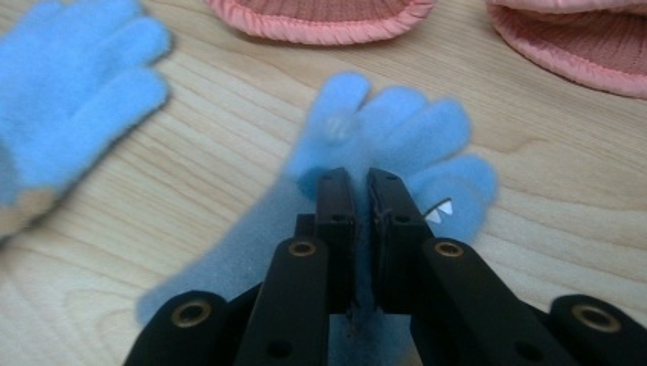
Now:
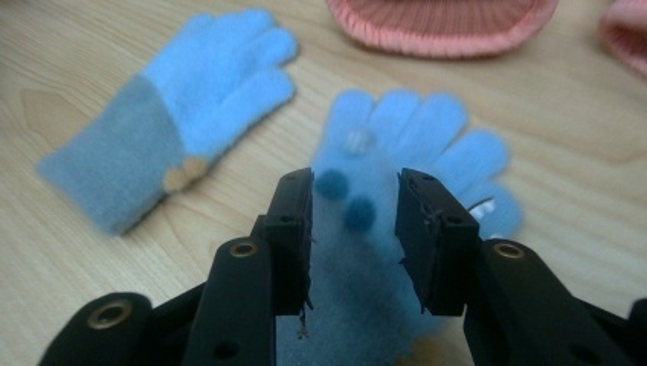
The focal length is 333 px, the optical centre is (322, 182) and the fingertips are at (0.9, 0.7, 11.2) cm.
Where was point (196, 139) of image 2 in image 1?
[37, 164]
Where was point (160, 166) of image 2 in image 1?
out of view
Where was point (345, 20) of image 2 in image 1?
[220, 6]
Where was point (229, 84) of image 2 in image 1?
[83, 91]
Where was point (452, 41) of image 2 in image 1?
[342, 28]
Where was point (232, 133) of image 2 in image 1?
[90, 152]
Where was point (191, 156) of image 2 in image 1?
[30, 187]
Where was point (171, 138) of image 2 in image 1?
[3, 166]
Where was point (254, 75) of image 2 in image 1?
[115, 78]
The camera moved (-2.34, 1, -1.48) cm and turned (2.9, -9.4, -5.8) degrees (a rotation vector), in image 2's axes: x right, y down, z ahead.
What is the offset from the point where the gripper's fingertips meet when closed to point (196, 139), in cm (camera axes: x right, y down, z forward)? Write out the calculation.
Same point in image 1: (37, 164)
Lens distortion: small
With the camera's turn undone = (37, 164) rotated by (-2.9, 9.4, 5.8) degrees = (123, 159)
Parallax in x = 123 − 196 = -73 px
Pixels from centre = 123 − 322 = -199 px
Depth = (focal length × move right − pixels from centre × move ahead) ÷ parallax = (333 × (-2.34) − (-199) × (-1.48)) ÷ (-73) = (-779.22 − 294.52) ÷ (-73) = -1073.74 ÷ (-73) = 14.7 cm
Right of the camera = (x − centre x) × depth ÷ focal length = (196 − 322) × 14.7 ÷ 333 = -5.6 cm
Down from the camera = (y − centre y) × depth ÷ focal length = (139 − 182) × 14.7 ÷ 333 = -1.9 cm
From the fingertips = (right, down, depth) − fingertips = (-5.6, -1.9, 14.7) − (0.9, 0.7, 11.2) = (-6.5, -2.6, 3.5) cm
Between the fingers? no
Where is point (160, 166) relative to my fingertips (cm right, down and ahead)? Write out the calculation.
Same point in image 1: out of view, so can't triangulate
Depth ≈ 13.9 cm
Right of the camera = (x − centre x) × depth ÷ focal length = (160 − 322) × 13.9 ÷ 333 = -6.8 cm
Down from the camera = (y − centre y) × depth ÷ focal length = (166 − 182) × 13.9 ÷ 333 = -0.7 cm
From the fingertips = (right, down, depth) − fingertips = (-6.8, -0.7, 13.9) − (0.9, 0.7, 11.2) = (-7.7, -1.4, 2.7) cm
Between the fingers? no
